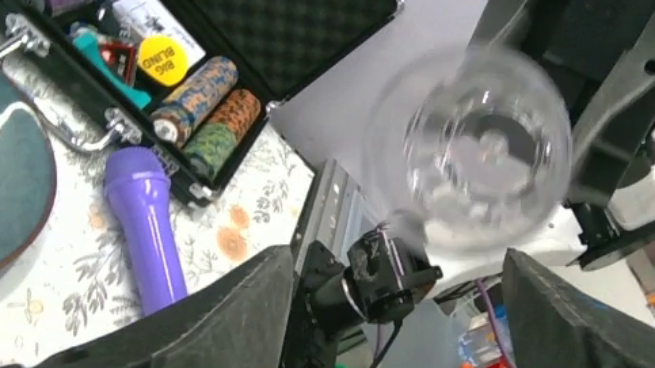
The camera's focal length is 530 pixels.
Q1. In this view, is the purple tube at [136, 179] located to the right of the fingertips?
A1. Nope

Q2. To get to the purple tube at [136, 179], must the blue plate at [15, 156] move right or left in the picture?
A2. Right

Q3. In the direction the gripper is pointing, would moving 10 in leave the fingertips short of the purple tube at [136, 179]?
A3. Nope

